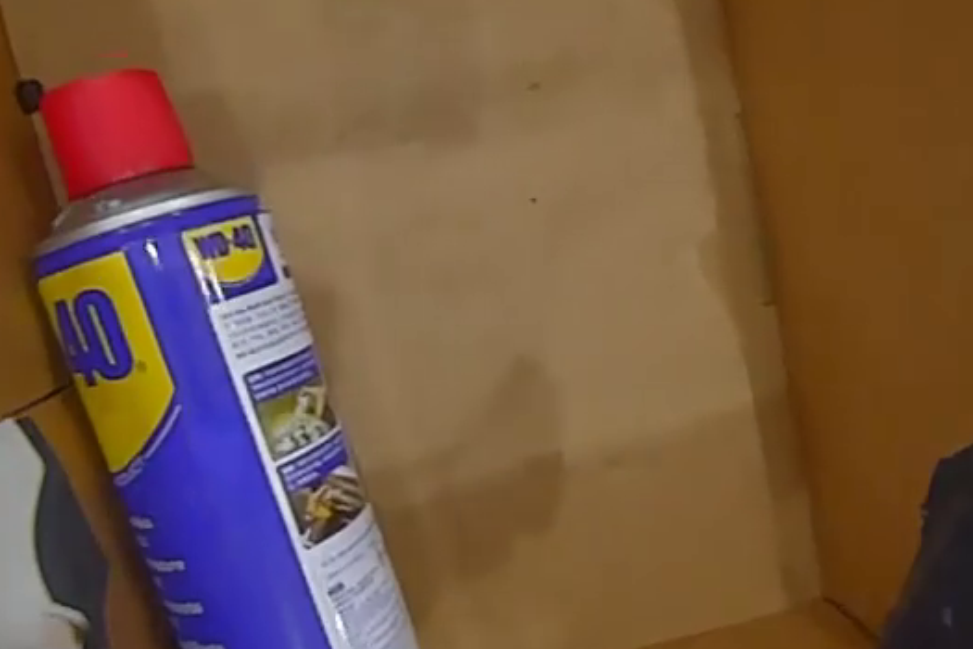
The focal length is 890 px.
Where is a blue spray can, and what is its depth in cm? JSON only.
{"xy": [225, 453], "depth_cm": 22.5}
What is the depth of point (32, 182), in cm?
25.1
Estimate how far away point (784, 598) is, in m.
0.320
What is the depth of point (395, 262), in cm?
28.4
